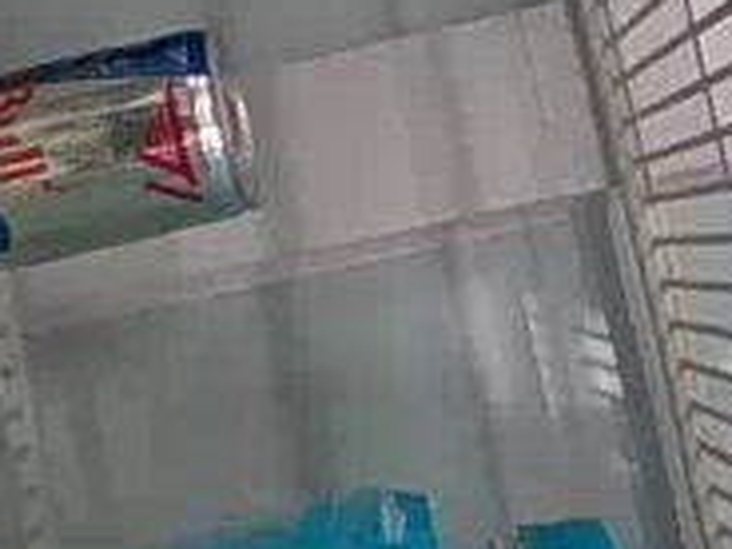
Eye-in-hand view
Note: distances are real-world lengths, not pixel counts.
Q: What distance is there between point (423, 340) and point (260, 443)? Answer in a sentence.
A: The 3D distance between point (423, 340) and point (260, 443) comes to 8.8 cm.
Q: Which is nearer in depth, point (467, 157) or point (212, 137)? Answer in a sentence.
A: Between point (467, 157) and point (212, 137), the one closer to the camera is point (212, 137).
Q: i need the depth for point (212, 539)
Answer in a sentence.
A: In this image, the depth of point (212, 539) is roughly 23.9 cm.
